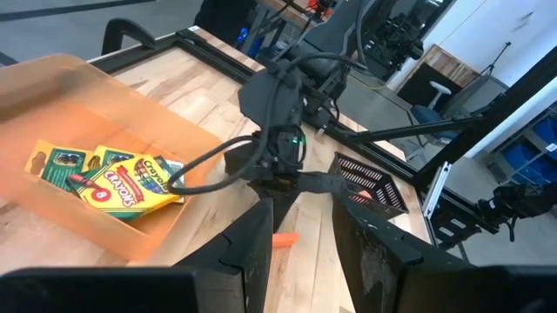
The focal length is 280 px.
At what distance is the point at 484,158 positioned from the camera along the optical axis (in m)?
4.187

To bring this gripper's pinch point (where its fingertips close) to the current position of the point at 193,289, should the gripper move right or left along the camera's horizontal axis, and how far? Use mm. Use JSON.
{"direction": "left", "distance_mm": 21}

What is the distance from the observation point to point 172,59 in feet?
2.082

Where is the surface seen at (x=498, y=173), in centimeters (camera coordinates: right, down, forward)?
(303.5, 20.3, 388.0)

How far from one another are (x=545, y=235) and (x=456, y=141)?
13.396 feet

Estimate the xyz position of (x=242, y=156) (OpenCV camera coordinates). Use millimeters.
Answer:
(-47, -2, 350)

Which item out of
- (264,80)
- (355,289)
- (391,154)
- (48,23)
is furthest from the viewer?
(48,23)

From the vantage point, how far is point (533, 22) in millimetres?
3362

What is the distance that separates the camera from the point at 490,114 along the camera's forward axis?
61.1 centimetres

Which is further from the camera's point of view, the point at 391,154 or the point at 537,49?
the point at 537,49

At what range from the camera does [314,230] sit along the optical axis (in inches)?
18.09

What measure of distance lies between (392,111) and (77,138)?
3936 mm

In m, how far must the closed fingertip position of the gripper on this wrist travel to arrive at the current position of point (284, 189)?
0.273

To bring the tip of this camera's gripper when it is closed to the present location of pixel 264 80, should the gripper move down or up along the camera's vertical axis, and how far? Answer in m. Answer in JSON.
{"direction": "up", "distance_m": 0.105}

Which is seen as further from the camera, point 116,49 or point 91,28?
point 91,28

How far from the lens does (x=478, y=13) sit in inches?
135.72

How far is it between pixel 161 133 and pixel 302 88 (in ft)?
0.708

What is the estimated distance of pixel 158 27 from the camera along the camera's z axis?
2.675 meters

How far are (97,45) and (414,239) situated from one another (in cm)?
250.2

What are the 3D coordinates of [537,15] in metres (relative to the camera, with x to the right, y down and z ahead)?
(3.056, -1.709, 3.324)

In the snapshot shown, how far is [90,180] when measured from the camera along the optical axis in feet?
0.967

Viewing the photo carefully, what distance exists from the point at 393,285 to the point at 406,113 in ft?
14.484

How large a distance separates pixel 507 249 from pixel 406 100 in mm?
2254

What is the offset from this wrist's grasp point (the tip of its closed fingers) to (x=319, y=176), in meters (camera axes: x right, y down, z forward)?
(0.040, 0.003, 0.251)

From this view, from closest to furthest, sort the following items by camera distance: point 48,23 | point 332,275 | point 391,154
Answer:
1. point 332,275
2. point 391,154
3. point 48,23

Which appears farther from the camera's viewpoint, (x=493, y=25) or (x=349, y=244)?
(x=493, y=25)

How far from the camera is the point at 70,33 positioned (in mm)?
1954
